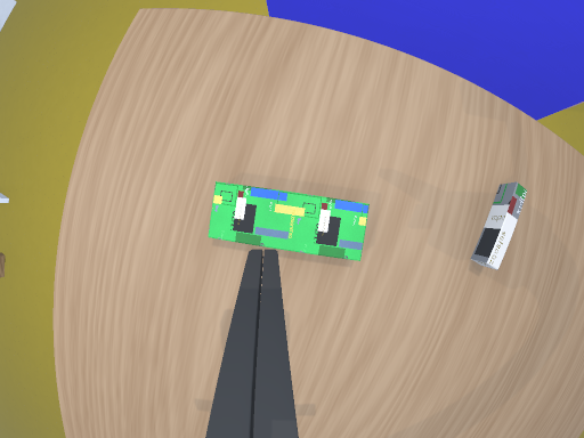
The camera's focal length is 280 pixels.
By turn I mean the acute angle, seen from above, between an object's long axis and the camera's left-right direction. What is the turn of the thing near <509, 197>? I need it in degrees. 63
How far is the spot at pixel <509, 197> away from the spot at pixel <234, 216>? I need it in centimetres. 22.3
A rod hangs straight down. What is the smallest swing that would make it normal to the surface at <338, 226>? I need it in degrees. 0
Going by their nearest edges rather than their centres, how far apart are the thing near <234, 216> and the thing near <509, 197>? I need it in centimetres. 10.6
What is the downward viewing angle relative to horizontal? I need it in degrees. 87
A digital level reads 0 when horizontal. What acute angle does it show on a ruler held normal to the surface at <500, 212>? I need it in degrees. 1
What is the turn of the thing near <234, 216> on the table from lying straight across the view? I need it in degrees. 9
